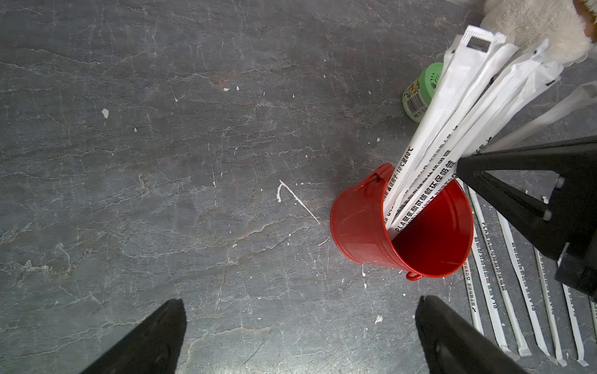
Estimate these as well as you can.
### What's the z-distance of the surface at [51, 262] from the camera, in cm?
approximately 23 centimeters

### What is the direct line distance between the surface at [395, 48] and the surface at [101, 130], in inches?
approximately 16 inches

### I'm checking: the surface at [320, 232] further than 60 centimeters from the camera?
no

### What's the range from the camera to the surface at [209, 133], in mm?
approximately 287 millimeters

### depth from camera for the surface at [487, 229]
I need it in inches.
approximately 14 inches

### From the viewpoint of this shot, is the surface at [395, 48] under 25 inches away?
yes

